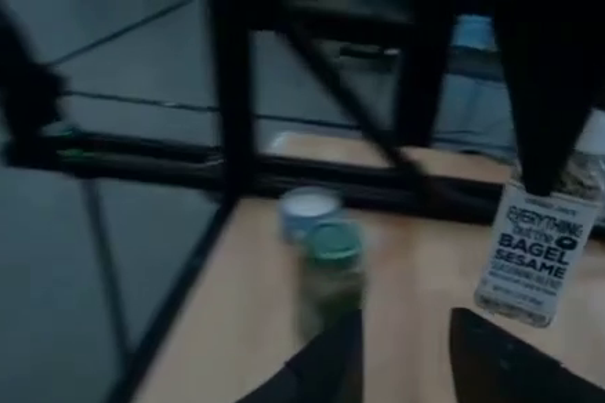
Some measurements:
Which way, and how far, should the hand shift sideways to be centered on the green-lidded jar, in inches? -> 1.3 inches to the left.
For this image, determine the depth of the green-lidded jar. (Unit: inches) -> ~11.8 inches.
